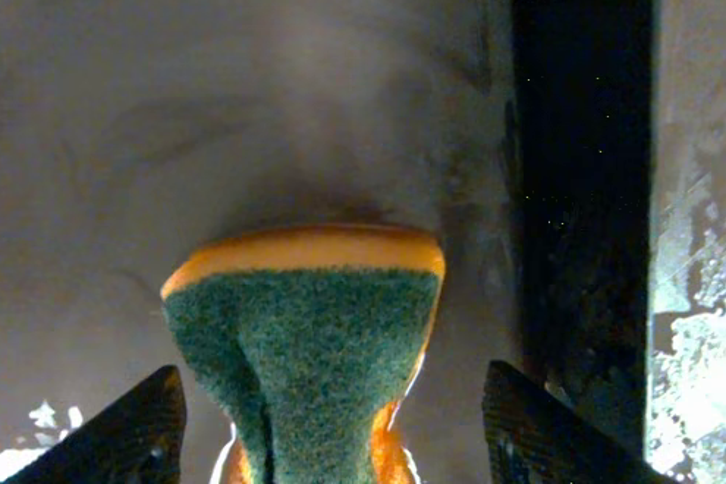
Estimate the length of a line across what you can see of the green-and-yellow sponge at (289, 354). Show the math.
Physical size ≈ 5.2 cm
Edge pixels: (182, 354), (424, 354)
Apparent size = 424 - 182 = 242 px
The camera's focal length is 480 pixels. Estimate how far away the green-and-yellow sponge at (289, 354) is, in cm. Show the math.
Depth = focal length · physical size / apparent size = 480 · 5.2 / 242 = 10.3 cm
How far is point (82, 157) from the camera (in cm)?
11.2
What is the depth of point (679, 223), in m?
0.10
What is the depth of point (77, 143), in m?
0.11
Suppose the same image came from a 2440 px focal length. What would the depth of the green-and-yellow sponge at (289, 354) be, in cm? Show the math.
Depth = focal length · physical size / apparent size = 2440 · 5.2 / 242 = 52.4 cm
